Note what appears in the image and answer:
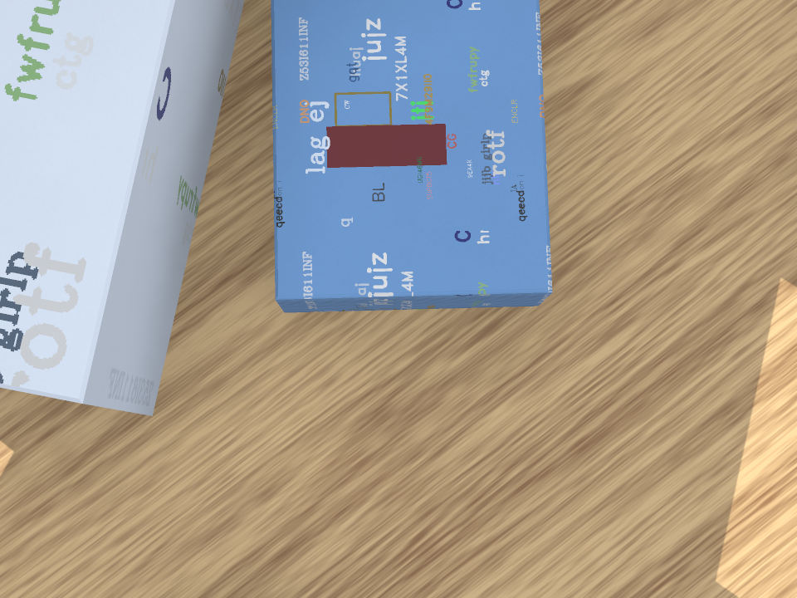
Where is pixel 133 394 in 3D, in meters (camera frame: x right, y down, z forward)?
(-0.061, 0.022, 0.275)

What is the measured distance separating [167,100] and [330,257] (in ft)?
0.18

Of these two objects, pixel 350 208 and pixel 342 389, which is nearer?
pixel 350 208

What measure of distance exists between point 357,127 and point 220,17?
1.73 inches

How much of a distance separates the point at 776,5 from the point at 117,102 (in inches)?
7.12

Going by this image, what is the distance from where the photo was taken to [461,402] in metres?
0.30

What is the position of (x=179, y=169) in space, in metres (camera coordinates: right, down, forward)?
(-0.051, -0.030, 0.278)

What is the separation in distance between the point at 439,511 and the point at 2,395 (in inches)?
4.52

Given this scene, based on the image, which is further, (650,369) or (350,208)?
(650,369)

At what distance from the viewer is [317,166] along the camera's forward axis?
284mm

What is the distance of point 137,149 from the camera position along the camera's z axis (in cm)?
23.9

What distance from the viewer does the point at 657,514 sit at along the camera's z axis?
300 mm

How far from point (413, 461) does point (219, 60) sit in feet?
0.37

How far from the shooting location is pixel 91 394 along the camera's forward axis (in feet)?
0.78

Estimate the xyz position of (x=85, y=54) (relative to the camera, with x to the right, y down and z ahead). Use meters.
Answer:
(-0.063, -0.049, 0.241)

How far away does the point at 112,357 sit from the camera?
0.816 feet

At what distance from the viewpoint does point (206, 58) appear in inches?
11.16

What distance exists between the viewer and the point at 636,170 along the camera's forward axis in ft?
1.02

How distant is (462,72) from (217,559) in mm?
135

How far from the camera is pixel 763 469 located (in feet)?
0.99
